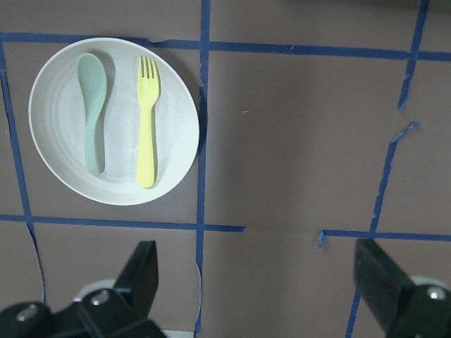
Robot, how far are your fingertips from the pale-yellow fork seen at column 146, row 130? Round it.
Around 28 cm to the pale-yellow fork seen at column 146, row 130.
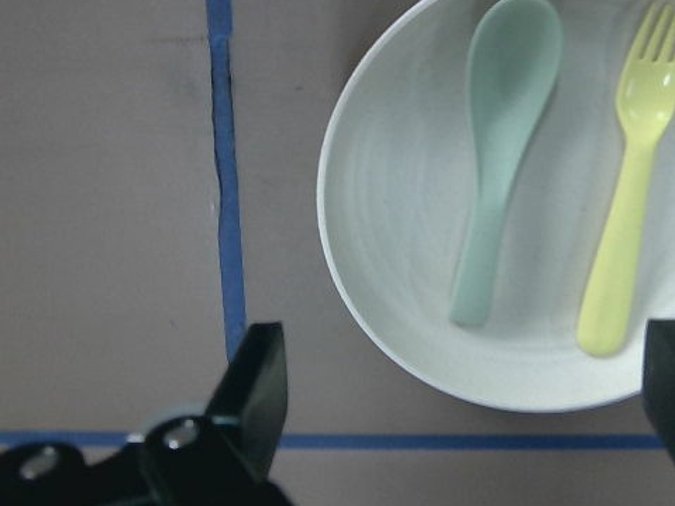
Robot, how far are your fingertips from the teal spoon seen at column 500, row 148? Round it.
Around 14 cm to the teal spoon seen at column 500, row 148.
